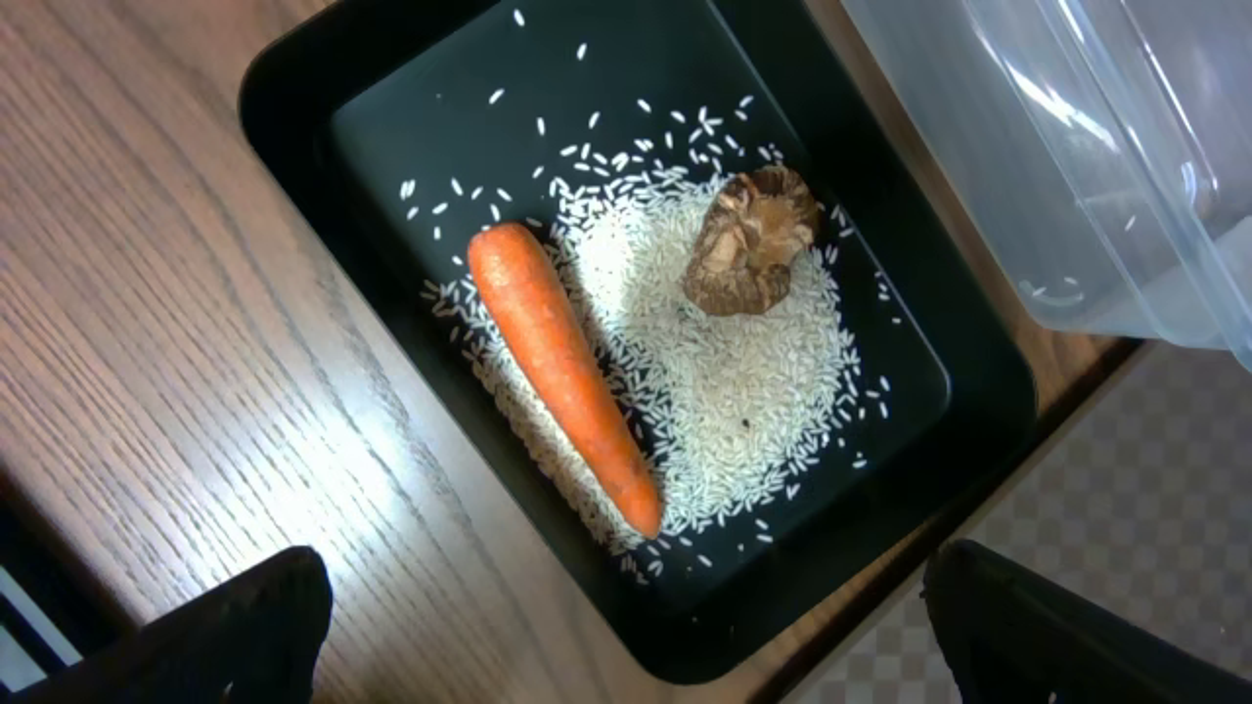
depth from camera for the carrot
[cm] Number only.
22.7
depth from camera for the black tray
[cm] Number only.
24.6
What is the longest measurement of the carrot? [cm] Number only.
13.2
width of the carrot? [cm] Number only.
2.3
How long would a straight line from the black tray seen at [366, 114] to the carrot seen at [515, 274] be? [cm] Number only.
9.2
